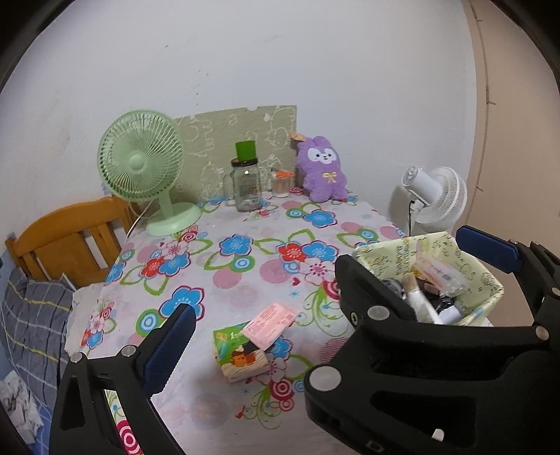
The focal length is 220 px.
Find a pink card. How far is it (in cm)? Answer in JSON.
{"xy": [271, 324], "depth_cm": 26.4}
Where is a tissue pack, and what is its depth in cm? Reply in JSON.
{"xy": [242, 354], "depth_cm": 23.0}
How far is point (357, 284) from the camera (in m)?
0.081
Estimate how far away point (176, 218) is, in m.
0.529
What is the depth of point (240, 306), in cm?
31.8
